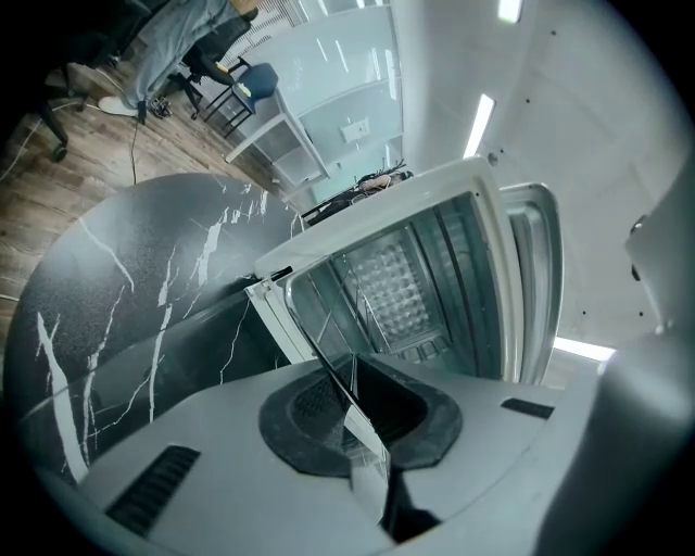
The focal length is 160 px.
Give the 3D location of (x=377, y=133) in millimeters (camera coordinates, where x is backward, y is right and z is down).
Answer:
(-2360, 471, -2552)

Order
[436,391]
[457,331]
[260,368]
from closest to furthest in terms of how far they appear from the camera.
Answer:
[436,391] < [260,368] < [457,331]

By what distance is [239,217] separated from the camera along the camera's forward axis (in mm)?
187

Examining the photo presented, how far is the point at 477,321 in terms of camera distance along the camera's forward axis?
19.5cm

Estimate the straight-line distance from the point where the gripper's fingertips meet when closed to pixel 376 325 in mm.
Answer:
321

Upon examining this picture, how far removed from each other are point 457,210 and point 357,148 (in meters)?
3.366

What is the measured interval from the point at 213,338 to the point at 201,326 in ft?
0.043

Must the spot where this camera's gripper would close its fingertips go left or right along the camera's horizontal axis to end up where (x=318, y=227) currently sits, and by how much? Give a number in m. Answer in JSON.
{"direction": "left", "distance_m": 0.035}

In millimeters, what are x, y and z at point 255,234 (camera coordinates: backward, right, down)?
(-209, -135, -59)

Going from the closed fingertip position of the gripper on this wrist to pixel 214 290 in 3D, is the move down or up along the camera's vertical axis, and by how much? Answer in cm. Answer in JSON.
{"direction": "up", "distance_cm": 4.0}

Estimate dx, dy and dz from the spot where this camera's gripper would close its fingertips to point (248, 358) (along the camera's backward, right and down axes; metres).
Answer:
(-0.012, -0.099, 0.020)

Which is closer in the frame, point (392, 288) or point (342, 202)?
point (392, 288)

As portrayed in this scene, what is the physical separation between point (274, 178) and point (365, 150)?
1.820 m

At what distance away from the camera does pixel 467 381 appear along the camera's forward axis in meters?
0.058

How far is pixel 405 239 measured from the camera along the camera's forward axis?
1.154ft

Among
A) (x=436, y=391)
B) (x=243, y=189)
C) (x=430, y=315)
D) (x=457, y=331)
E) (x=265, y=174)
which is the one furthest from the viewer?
(x=265, y=174)

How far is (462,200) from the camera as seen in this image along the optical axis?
0.135 metres

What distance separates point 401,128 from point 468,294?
3599 millimetres

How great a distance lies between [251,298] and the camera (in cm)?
12.3

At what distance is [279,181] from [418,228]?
2712mm

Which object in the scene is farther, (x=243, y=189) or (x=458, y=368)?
(x=458, y=368)

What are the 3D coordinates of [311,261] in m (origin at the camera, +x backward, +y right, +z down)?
(-0.148, -0.037, -0.013)

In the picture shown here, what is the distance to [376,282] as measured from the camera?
0.389 m

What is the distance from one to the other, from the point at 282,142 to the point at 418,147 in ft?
9.152

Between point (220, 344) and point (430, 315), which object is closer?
point (220, 344)

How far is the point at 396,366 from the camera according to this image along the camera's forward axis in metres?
0.082

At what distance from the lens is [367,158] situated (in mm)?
2916
